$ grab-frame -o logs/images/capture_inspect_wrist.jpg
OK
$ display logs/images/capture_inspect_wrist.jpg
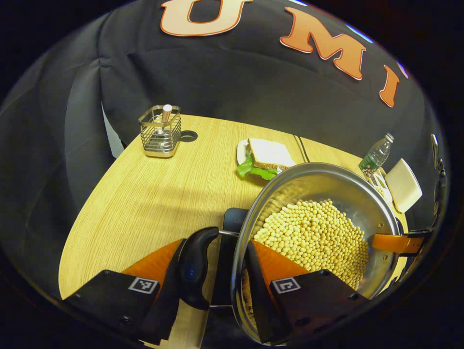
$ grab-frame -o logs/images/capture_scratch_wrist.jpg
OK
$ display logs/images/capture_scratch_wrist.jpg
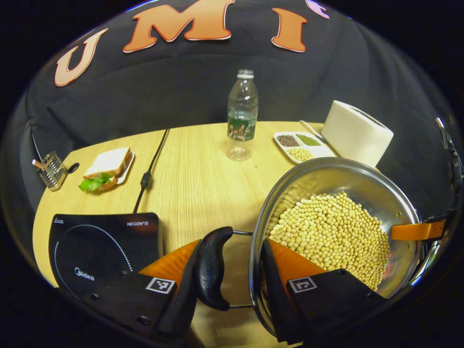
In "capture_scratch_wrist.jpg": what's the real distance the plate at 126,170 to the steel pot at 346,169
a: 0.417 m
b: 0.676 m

a

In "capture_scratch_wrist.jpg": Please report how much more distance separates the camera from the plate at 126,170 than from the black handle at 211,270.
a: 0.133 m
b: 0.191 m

b

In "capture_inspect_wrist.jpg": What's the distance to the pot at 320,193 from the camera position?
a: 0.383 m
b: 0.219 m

b

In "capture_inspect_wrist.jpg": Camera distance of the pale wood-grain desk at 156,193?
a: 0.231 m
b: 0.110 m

a

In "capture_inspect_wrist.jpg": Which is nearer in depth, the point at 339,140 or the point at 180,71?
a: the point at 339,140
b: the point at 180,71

b

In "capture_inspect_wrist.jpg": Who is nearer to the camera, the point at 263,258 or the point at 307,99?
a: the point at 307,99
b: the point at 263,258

b

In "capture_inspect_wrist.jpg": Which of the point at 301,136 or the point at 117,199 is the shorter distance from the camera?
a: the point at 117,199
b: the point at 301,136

a

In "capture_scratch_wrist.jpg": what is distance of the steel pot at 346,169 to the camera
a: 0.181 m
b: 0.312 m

a

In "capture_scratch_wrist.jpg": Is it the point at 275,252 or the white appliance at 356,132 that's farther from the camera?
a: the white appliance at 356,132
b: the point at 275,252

a

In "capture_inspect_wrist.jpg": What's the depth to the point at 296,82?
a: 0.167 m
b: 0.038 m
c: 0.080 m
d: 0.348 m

d

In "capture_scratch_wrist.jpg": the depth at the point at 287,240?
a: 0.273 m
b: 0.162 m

b

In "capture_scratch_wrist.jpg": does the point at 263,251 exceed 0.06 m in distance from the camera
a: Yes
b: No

a

